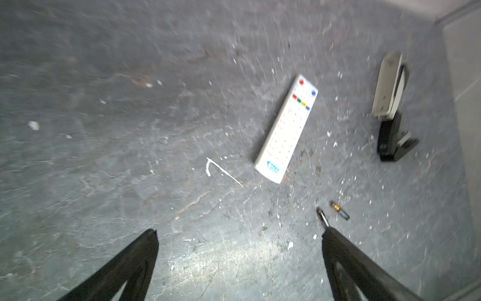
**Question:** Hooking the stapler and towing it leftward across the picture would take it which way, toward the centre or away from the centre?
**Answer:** toward the centre

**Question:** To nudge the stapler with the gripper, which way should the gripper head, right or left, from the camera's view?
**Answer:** right

